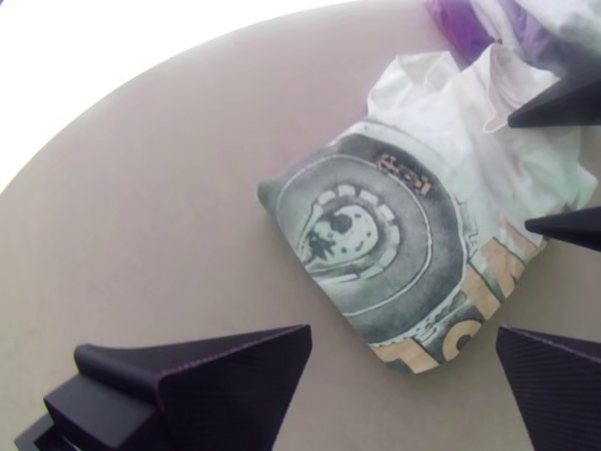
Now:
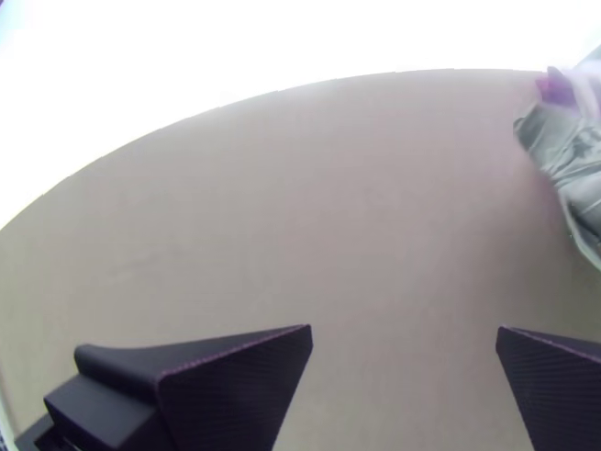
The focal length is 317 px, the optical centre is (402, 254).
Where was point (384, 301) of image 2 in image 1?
hidden
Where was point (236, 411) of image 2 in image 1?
on the gripper
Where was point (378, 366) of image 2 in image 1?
hidden
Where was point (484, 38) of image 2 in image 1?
out of view
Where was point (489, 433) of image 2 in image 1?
out of view
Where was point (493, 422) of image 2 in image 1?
out of view
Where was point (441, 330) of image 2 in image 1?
[321, 362]
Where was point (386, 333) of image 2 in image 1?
hidden
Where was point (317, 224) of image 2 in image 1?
[134, 264]
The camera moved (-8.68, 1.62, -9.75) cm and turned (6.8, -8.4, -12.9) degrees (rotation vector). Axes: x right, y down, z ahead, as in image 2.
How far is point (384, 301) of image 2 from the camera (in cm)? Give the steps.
In image 1: hidden, so can't triangulate
Estimated depth ≈ 30.0 cm
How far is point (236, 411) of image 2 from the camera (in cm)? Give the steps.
In image 1: it moves with the camera, so can't triangulate
Estimated depth ≈ 6.0 cm
